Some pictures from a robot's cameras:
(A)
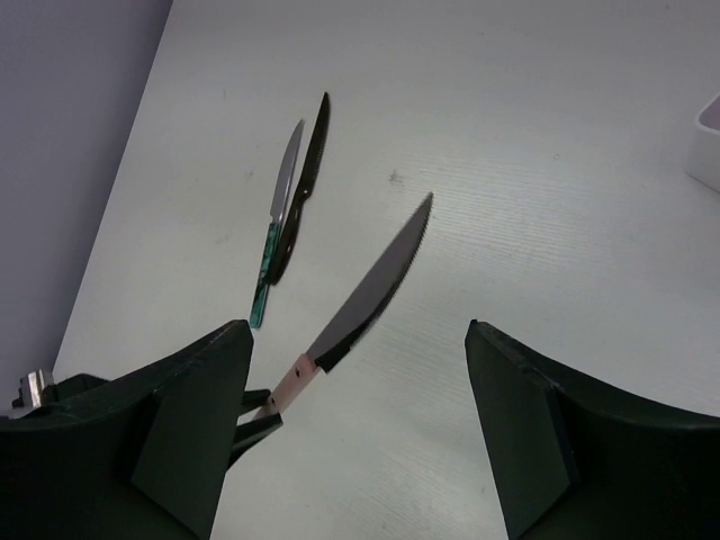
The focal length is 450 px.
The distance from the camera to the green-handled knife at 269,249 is 47.7 cm.
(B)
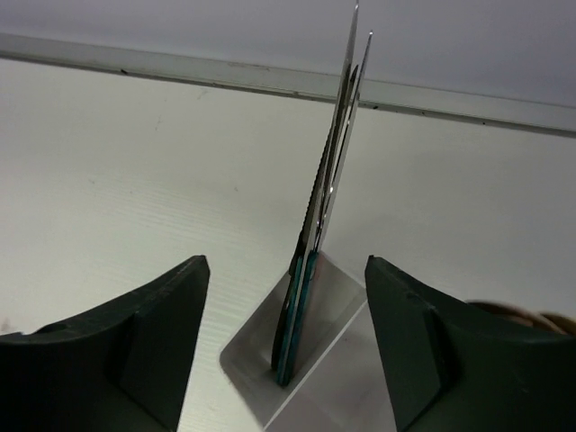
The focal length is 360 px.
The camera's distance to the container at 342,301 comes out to 20.4 cm.
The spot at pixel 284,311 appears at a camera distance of 21.7 cm.
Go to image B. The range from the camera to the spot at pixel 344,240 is 28.5 cm.
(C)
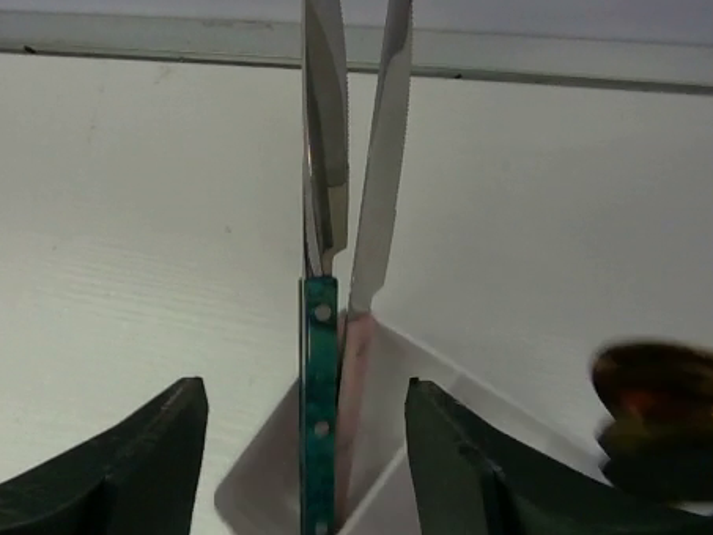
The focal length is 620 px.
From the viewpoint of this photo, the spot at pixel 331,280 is 21.5 cm away.
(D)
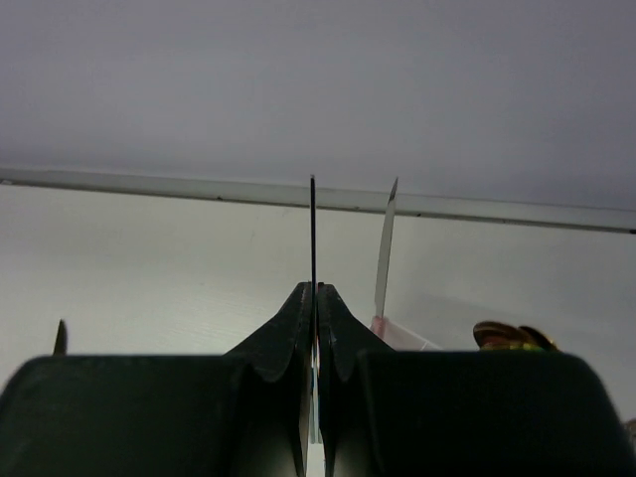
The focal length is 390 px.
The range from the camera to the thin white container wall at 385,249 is 43.5 cm.
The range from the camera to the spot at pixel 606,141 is 32.6 cm.
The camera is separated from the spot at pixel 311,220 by 45.9 cm.
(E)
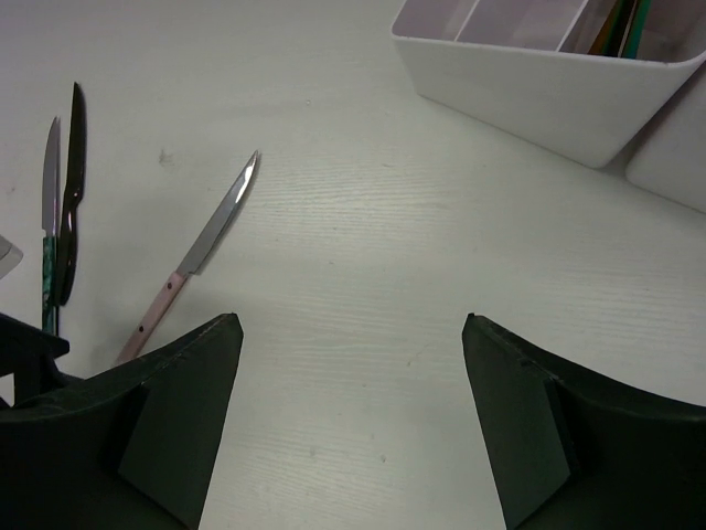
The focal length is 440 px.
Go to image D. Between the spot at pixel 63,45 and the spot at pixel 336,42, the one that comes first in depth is the spot at pixel 336,42.
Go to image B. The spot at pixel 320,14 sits 25.9 cm from the camera.
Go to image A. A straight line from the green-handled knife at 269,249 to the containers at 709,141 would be 37.5 cm long.
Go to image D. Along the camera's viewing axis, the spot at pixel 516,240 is 40.9 cm out.
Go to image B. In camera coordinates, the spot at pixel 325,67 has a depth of 31.9 cm.
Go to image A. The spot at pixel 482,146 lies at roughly 38.0 cm from the camera.
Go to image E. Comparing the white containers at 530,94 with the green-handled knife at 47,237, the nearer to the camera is the white containers.
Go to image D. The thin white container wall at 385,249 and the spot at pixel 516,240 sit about 13.7 cm from each other.
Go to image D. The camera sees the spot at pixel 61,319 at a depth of 48.7 cm.
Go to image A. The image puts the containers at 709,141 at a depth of 24.5 cm.
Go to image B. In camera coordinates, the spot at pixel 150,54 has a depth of 35.6 cm.
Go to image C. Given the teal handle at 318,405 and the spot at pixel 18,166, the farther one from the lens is the spot at pixel 18,166.
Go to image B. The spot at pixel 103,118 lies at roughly 34.1 cm from the camera.
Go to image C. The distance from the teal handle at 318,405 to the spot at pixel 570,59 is 21.8 cm.
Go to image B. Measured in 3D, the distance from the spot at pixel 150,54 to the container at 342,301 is 31.0 cm.
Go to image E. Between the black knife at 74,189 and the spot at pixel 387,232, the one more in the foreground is the spot at pixel 387,232.
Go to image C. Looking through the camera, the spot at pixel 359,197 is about 31.0 cm away.
